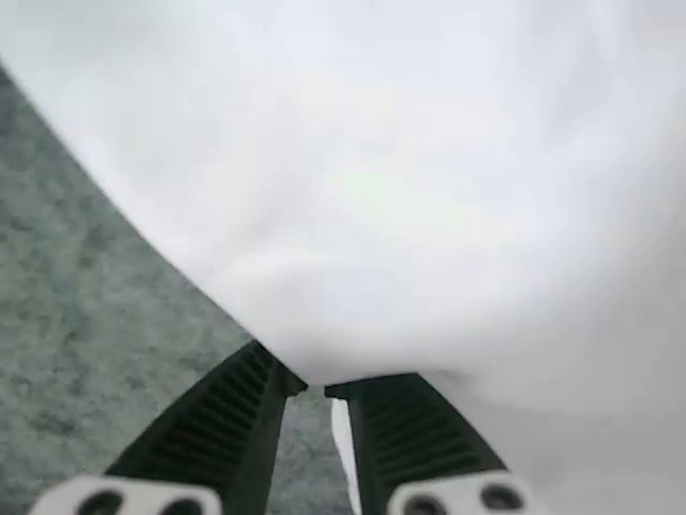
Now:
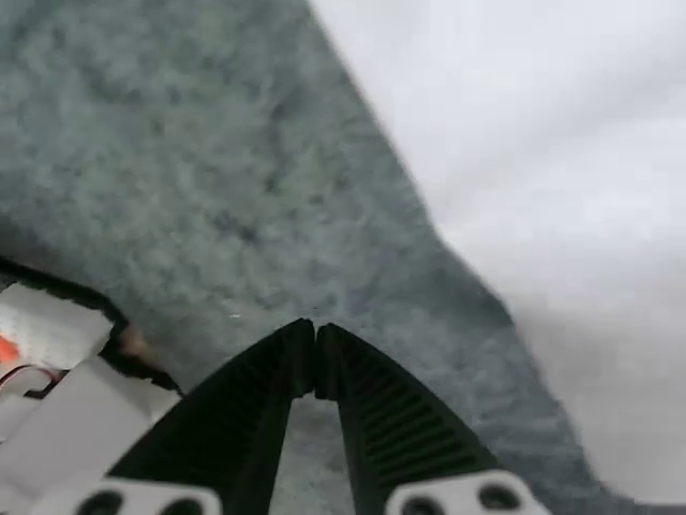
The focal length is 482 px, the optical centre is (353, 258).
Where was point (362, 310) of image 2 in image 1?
hidden
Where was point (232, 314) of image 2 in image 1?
hidden
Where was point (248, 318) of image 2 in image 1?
hidden
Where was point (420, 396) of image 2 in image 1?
on the gripper
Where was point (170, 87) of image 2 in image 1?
out of view
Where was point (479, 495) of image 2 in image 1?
on the gripper
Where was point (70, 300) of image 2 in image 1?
out of view
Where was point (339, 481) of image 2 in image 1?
out of view
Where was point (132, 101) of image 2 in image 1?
out of view
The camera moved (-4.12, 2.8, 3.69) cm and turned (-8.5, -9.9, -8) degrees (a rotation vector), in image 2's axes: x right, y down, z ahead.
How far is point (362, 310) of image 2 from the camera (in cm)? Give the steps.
Match in image 1: hidden, so can't triangulate
Estimated depth ~ 15.8 cm
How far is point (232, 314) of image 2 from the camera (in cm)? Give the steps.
Match in image 1: hidden, so can't triangulate
Estimated depth ~ 18.4 cm
